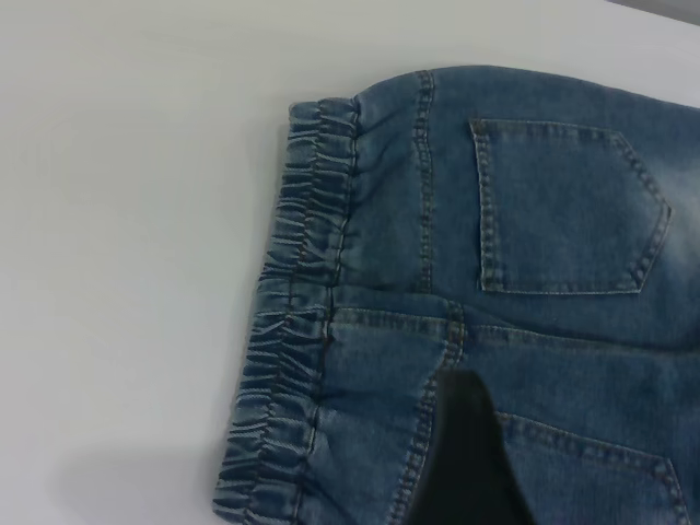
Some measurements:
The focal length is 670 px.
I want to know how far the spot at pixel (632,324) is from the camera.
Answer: 42.6 centimeters.
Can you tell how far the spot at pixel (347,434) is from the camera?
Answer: 35.2 centimeters.
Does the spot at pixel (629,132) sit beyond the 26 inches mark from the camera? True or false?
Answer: False.
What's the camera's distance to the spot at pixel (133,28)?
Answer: 41.6 centimeters.
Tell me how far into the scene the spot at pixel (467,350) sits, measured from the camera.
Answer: 36.7 centimeters.
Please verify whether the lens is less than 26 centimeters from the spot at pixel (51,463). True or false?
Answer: False.
